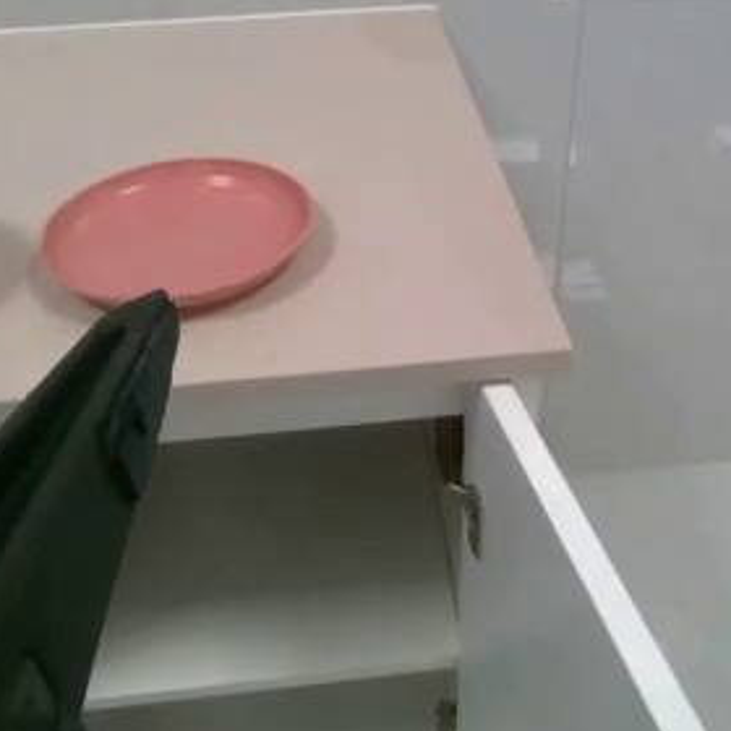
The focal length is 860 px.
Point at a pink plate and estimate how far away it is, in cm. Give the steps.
Position in the image: (191, 225)
Endpoints: (45, 233), (306, 233)
Apparent span = 306 - 45 = 261 px
Actual span ≈ 16.2 cm
Depth = focal length · actual span / apparent span = 860 · 16.2 / 261 = 53.4 cm
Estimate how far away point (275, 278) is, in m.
0.51
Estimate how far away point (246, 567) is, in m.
0.76
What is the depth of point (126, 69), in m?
0.77
